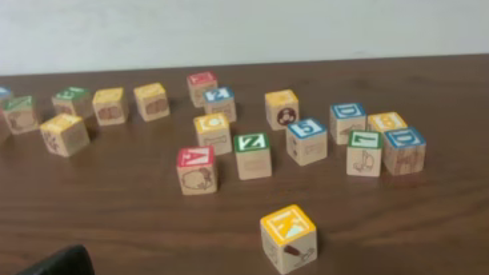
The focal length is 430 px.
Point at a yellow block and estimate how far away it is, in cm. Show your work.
Position in the image: (287, 223)
Opposite edges: (268, 233), (306, 215)
Span in pixels = √((306 - 268)² + (233 - 215)²) = 42 px
Physical span ≈ 2.9 cm
Depth = focal length × physical span / span in pixels = 430 × 2.9 / 42 = 29.7 cm
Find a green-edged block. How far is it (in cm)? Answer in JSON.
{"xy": [248, 142], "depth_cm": 39.0}
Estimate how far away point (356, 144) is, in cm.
38.2
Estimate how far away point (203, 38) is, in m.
0.60
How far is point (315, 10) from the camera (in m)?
0.59
